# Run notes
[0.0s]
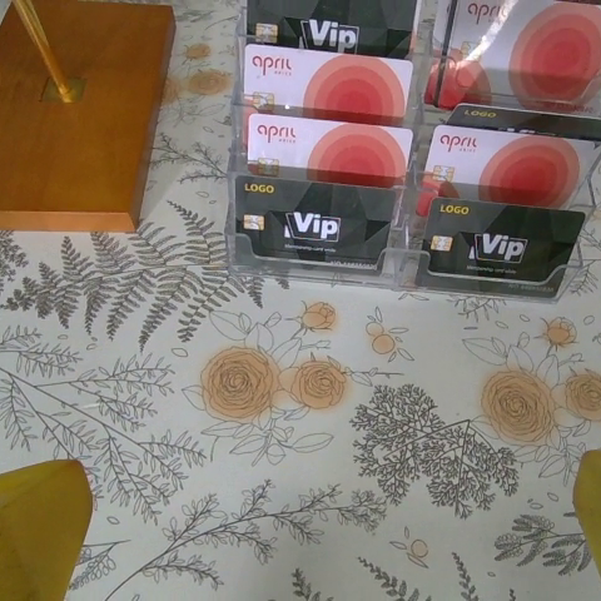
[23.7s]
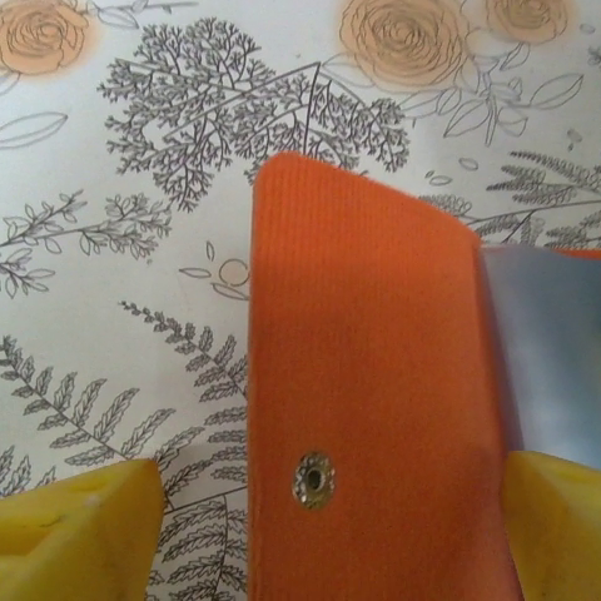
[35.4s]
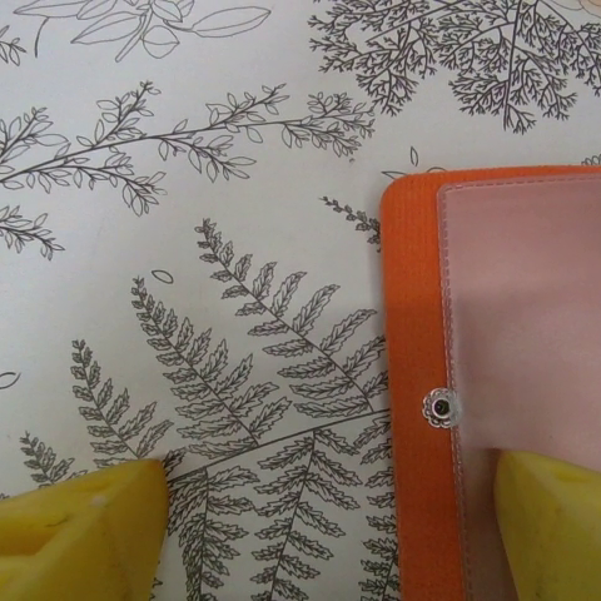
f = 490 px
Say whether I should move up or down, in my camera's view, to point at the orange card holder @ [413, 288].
Up
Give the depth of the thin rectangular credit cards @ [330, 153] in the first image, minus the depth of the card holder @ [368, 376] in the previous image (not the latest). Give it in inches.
6.0 inches
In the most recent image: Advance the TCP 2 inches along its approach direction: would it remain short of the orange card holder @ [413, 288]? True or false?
False
